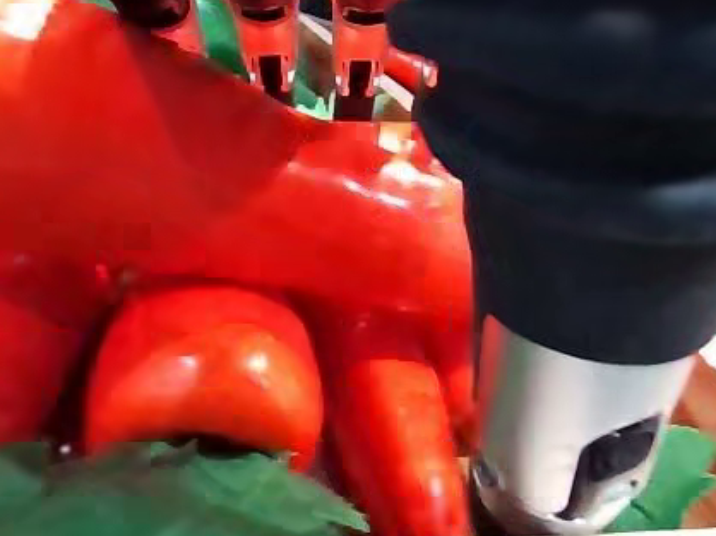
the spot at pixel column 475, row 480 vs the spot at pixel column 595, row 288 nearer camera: the spot at pixel column 595, row 288
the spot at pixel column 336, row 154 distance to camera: 8cm
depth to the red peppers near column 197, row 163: 8cm
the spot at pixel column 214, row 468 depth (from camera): 7cm
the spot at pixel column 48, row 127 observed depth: 7cm
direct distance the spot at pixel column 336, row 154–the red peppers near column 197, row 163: 2cm
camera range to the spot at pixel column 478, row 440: 8cm
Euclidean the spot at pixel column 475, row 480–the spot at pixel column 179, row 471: 5cm
